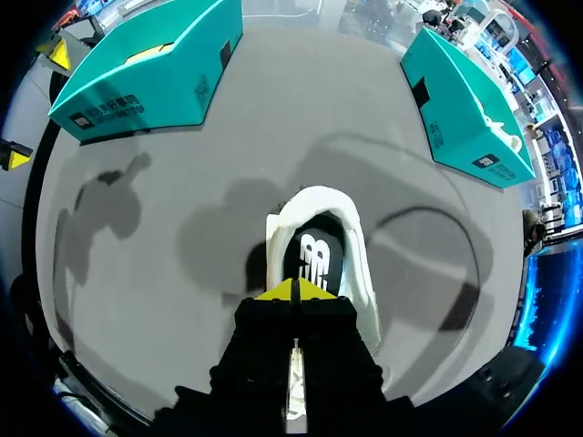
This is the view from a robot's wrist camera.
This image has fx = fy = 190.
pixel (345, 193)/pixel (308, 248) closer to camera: Pixel (308, 248)
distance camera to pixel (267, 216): 23 centimetres
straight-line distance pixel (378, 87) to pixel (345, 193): 24 centimetres
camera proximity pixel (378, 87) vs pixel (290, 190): Pixel (290, 190)
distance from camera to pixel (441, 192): 27 centimetres
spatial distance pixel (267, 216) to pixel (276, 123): 13 centimetres
